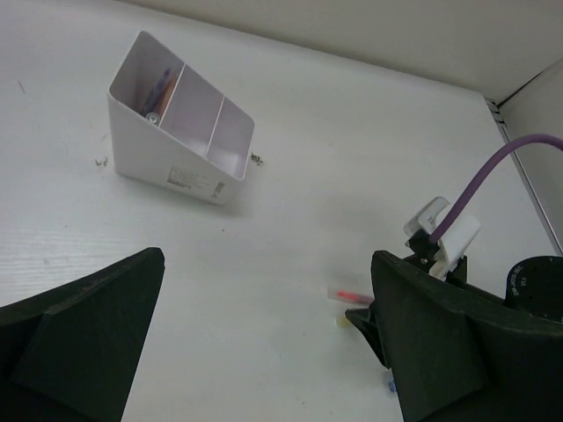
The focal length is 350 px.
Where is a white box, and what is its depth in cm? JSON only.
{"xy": [192, 154], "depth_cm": 34.6}
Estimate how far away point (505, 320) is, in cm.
7.2
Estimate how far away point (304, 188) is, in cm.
50.0
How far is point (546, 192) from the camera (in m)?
0.795
